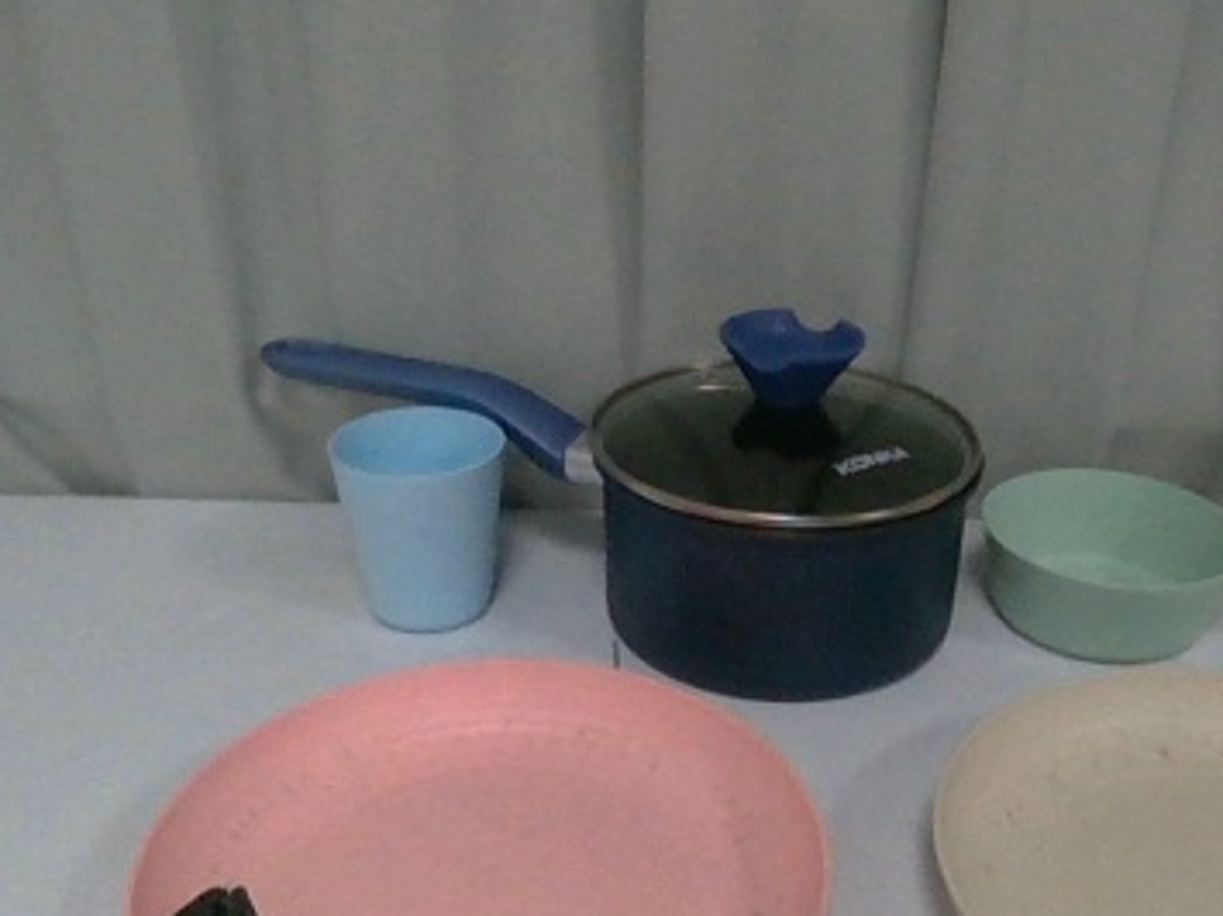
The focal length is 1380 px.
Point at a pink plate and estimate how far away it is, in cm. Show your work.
Location: (539, 883)
Edge pixels: (132, 905), (825, 905)
Span in the image = 825 − 132 = 693 px
True span ≈ 22.4 cm
Depth = focal length × true span / span in the image = 1380 × 22.4 / 693 = 44.6 cm
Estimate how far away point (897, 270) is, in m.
0.64
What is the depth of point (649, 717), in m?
0.54
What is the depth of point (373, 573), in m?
0.61
